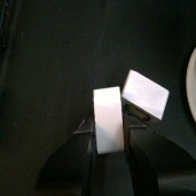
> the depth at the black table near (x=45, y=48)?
8.4 inches.
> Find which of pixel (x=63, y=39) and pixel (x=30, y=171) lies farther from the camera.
Pixel (x=63, y=39).
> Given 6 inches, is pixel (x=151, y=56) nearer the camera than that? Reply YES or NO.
NO.
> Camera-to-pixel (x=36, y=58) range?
8.3 inches.
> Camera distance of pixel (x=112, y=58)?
8.4 inches.
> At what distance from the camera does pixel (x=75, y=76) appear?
8.2 inches.
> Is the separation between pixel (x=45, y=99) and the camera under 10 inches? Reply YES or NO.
YES.
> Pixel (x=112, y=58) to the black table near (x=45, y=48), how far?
3.2 inches.
